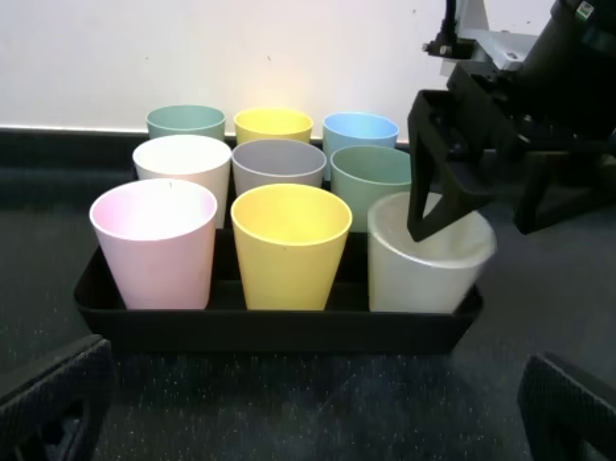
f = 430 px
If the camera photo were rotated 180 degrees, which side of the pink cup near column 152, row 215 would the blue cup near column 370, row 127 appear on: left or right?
left

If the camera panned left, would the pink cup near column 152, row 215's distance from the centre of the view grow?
no

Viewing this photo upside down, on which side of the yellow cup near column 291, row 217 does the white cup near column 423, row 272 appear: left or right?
left

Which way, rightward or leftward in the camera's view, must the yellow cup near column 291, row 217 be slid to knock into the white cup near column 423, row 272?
rightward

